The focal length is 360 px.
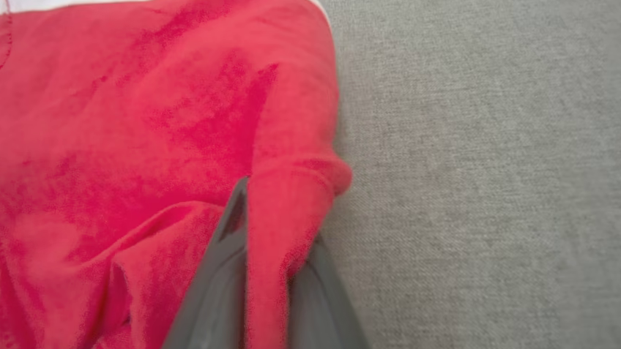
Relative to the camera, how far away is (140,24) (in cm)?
13.8

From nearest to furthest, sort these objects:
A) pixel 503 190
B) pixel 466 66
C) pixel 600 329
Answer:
pixel 600 329 → pixel 503 190 → pixel 466 66

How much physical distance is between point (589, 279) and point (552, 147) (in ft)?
0.155

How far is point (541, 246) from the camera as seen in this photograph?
0.377ft

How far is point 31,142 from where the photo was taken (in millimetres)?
119

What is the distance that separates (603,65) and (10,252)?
0.231 m

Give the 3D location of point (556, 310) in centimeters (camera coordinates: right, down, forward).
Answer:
(7.0, 3.9, 10.5)

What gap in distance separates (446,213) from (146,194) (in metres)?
0.101

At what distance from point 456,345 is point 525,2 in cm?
16.5

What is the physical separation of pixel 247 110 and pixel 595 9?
0.551 ft

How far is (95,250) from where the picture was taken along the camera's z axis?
112mm

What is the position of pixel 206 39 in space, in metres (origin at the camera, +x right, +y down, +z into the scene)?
(-0.039, -0.051, 0.132)

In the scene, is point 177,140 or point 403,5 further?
point 403,5

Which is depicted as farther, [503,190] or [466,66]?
[466,66]

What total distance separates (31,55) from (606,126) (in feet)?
0.726

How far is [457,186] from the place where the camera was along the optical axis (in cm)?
13.0

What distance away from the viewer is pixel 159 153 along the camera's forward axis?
4.75 inches

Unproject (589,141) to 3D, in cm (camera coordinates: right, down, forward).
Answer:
(9.8, -1.2, 13.2)

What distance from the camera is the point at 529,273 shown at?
112mm

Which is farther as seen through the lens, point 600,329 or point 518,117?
point 518,117

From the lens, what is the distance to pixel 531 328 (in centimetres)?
10.4

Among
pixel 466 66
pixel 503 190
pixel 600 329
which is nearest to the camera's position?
pixel 600 329

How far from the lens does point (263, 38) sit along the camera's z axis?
12.7 centimetres
